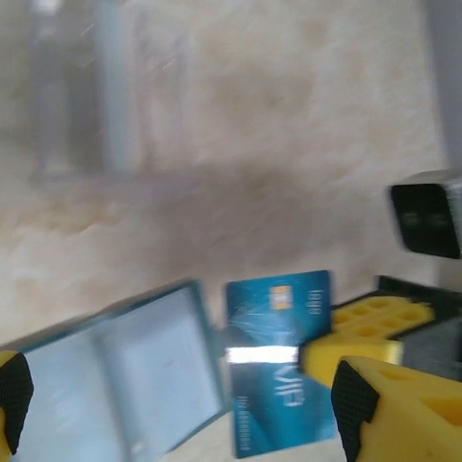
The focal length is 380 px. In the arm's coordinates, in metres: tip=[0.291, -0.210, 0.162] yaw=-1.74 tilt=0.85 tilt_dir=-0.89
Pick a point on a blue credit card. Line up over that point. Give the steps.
Blue credit card: pixel (276, 313)
Going straight down, the gripper lands at: (21, 325)
Gap right in the picture ≈ 0.084 m
Gap up in the picture ≈ 0.009 m
Picture right, in the arm's axes = (cos(yaw), sin(yaw)) = (cos(-1.74), sin(-1.74)) = (-0.168, -0.986)
Picture up, in the arm's axes = (-sin(yaw), cos(yaw)) = (0.986, -0.168)
Move = gap right × picture right + gap up × picture up = 0.084 × (-0.168, -0.986) + 0.009 × (0.986, -0.168) = (-0.005, -0.084) m
Goal = tip + move = (0.291, -0.210) + (-0.005, -0.084) = (0.286, -0.294) m
Distance to move = √((-0.005)² + (-0.084)²) = 0.084 m
Lined up to begin with (within 0.02 m)? 0.084 ≥ 0.02, so no
